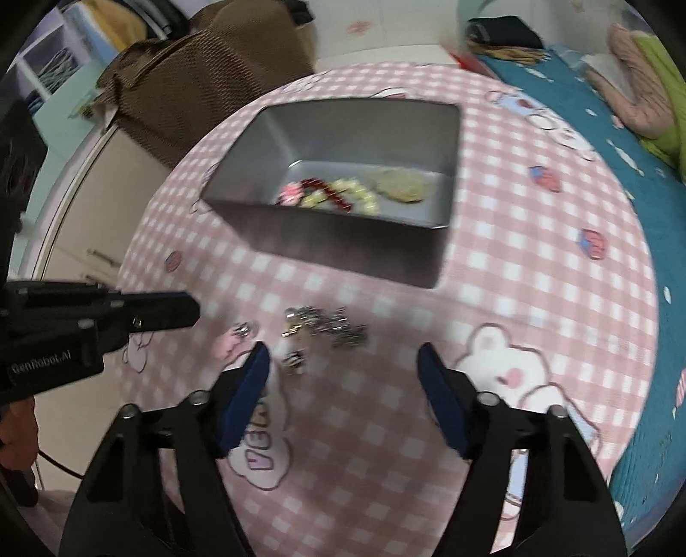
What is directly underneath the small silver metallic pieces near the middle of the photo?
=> A pink and white checked cloth
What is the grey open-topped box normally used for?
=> Holding or storing small items
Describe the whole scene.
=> A gripper with two dark fingers reaches over a surface covered in a pink and white checked cloth with cartoon prints. A grey open box holding beaded items stands on it, with small silver metallic pieces lying in front. Around it are a brown textured fabric, a pale cabinet and a blue-green patterned cloth with other fabrics on it.
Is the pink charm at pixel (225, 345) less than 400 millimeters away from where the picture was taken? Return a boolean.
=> true
